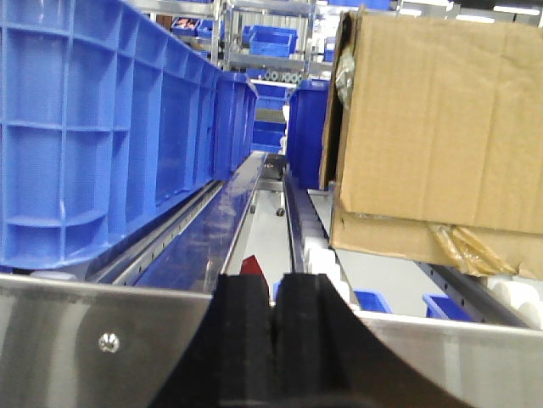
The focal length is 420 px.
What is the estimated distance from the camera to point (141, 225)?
0.325 meters

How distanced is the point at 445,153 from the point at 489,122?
0.125ft

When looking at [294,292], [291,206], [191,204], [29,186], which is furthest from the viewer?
[291,206]

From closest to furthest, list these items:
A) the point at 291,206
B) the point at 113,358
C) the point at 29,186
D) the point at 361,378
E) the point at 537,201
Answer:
the point at 361,378, the point at 113,358, the point at 29,186, the point at 537,201, the point at 291,206

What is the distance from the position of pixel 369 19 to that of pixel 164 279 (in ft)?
0.805

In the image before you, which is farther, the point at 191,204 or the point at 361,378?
the point at 191,204

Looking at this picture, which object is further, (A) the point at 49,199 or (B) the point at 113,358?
(A) the point at 49,199

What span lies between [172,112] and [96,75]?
0.525ft

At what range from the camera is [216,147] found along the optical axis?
2.123ft

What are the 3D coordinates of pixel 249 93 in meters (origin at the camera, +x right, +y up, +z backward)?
(-0.042, 0.182, -0.756)

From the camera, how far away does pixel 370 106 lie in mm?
330

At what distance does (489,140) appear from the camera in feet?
1.056

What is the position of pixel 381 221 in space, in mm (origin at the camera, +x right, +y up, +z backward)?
(91, -23, -348)

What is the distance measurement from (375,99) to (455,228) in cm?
12.1

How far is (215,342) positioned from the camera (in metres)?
0.083

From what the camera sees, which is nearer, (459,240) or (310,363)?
(310,363)

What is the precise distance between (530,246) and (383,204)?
0.390 ft

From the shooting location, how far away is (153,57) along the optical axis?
32.1 cm

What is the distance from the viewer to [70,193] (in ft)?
0.798

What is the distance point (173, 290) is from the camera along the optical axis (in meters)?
0.185

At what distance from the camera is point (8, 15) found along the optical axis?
0.210m

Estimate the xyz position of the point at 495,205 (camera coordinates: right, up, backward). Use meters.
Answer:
(0.175, -0.008, -0.328)

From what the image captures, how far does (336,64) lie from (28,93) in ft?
0.759
